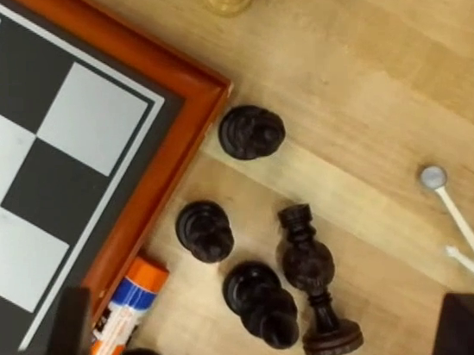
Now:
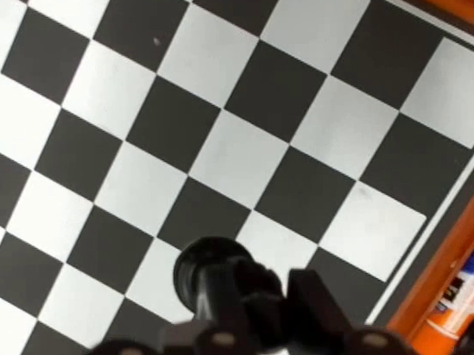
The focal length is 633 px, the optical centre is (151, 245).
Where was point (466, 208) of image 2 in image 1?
[109, 237]
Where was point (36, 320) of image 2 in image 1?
out of view
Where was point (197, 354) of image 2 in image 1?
on the gripper
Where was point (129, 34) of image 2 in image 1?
out of view
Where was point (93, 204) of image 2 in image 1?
out of view
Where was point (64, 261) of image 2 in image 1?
out of view
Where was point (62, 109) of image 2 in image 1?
out of view
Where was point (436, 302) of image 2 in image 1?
[89, 333]
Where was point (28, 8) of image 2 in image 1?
out of view
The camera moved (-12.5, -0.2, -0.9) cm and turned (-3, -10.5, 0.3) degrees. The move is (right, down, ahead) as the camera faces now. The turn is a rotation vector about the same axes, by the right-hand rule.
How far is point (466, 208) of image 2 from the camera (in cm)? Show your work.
Match in image 1: (109, 237)
Lens distortion: small
With the camera's turn undone = (109, 237) rotated by (3, 10.5, -0.3) degrees = (225, 204)
Parallax in x = 225 − 466 = -241 px
Pixels from centre = 225 − 151 = 74 px
Depth = (focal length × move right − pixels from centre × move ahead) ÷ parallax = (633 × (-12.5) − 74 × (-0.9)) ÷ (-241) = (-7912.5 − (-66.6)) ÷ (-241) = -7845.9 ÷ (-241) = 32.6 cm
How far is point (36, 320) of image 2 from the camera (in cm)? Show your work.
Match in image 1: out of view, so can't triangulate
Estimated depth ≈ 38.1 cm
